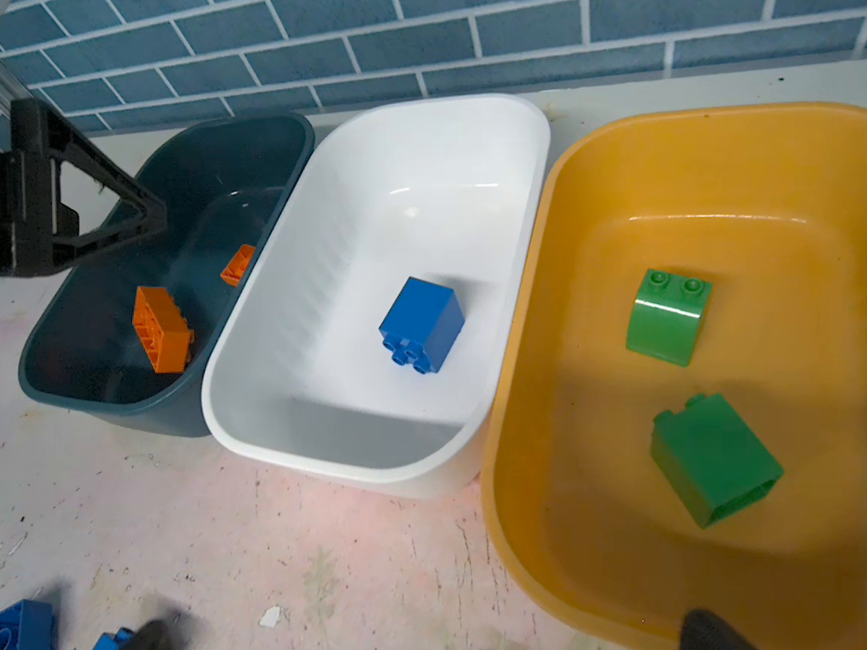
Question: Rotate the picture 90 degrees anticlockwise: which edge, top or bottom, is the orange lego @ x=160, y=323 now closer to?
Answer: Bottom.

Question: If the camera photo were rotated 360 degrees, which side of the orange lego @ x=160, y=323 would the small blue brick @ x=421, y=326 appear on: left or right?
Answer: Right.

